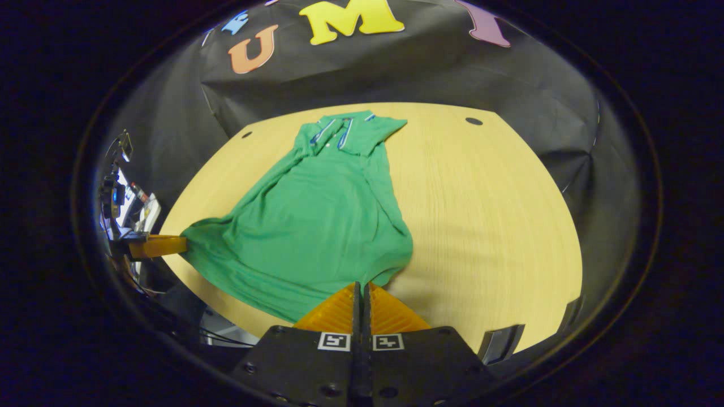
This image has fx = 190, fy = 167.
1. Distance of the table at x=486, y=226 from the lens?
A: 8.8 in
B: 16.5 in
A
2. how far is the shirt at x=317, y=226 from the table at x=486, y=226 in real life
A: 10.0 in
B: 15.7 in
A
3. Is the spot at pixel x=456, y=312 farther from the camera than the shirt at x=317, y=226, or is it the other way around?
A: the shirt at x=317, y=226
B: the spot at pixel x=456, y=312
A
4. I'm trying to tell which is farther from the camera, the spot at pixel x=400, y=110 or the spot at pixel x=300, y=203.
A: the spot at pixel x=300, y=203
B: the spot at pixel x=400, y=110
B
